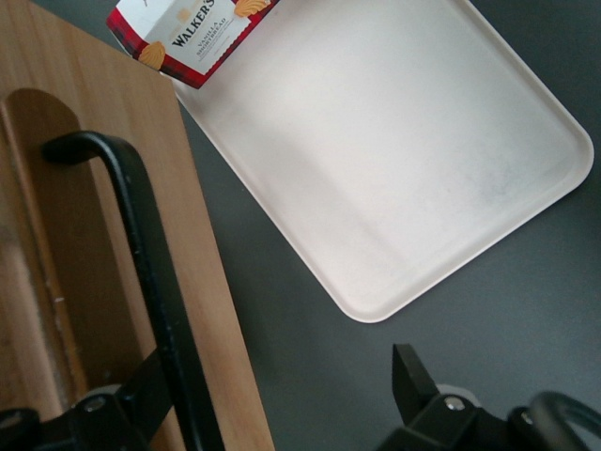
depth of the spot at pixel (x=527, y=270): 33.3 centimetres
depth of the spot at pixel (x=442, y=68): 33.4 centimetres
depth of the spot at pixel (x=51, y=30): 15.5 centimetres
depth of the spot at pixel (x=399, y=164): 35.2 centimetres
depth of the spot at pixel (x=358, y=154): 36.2 centimetres
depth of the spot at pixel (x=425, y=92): 34.0 centimetres
